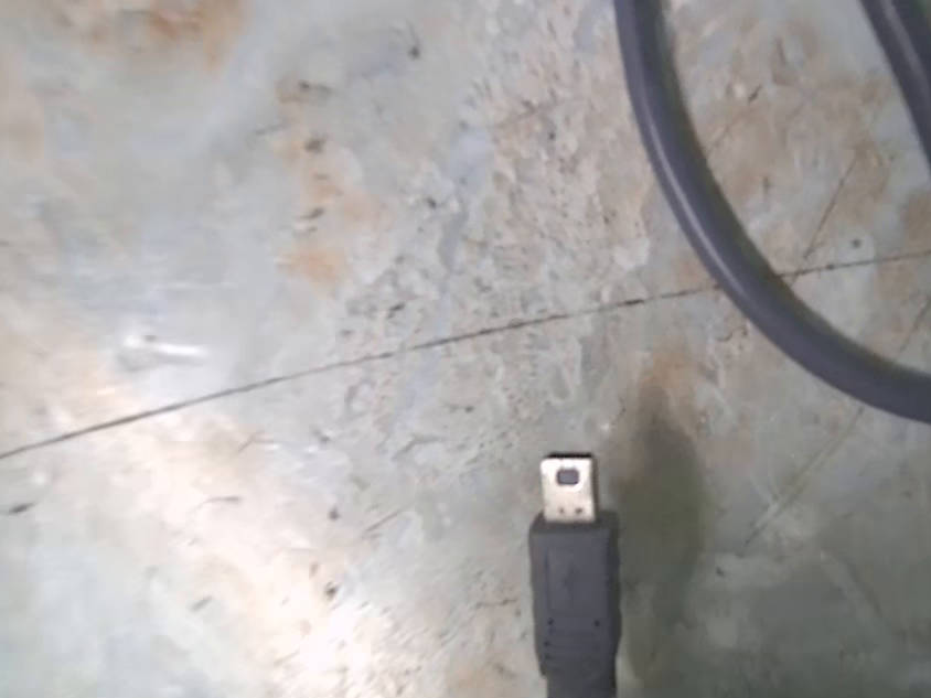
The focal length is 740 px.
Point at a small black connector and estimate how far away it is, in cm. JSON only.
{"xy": [574, 532], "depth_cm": 8.6}
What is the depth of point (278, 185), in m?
0.100
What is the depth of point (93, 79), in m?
0.099
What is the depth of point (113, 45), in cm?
9.8
